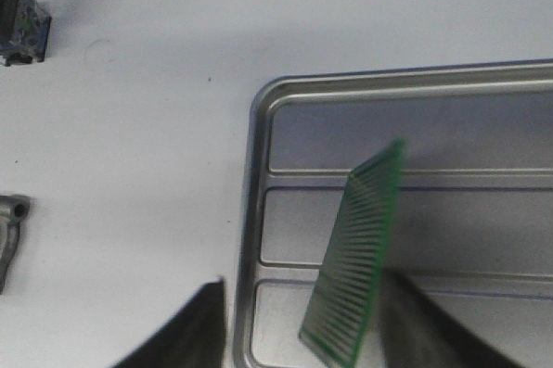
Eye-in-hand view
Q: does the gripper need to shift right to line up with the grey metal tray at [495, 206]
A: yes
Q: For this image, determine the depth of the grey metal tray.
A: 197 mm
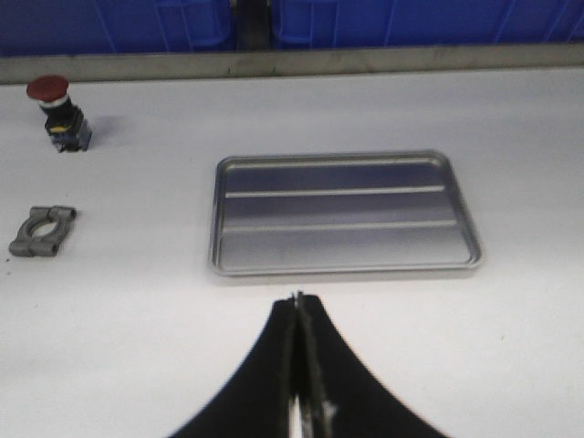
Q: does the gripper need to shift right to line up with the grey metal tray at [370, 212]
A: yes
Q: For this image, determine the depth of the grey metal tray.
A: 425 mm
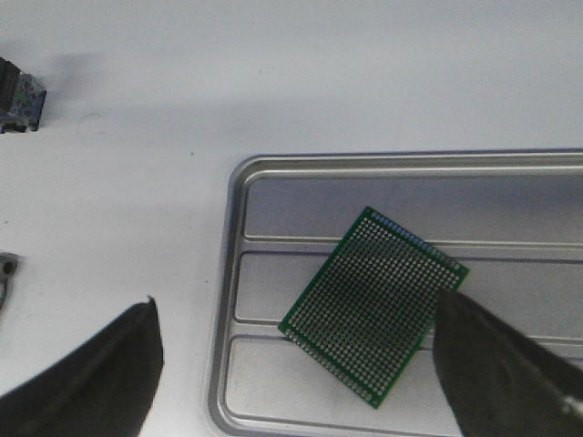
Q: does the gripper need to shift right to line up with the grey metal tray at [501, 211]
A: yes
Q: For this image, determine the depth of the grey metal tray.
A: 230 mm
